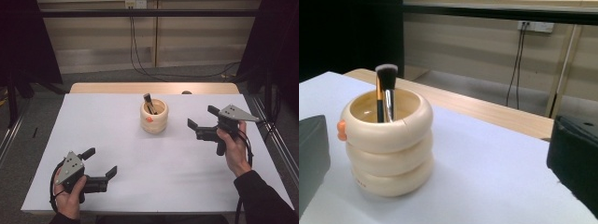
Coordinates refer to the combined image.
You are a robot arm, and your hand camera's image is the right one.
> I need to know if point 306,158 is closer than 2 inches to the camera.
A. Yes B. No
B
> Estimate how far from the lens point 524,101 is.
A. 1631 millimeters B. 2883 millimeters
A
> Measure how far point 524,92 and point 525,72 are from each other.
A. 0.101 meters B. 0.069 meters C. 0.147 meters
C
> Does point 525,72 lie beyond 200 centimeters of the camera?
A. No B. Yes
A
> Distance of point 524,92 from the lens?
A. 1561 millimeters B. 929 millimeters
A
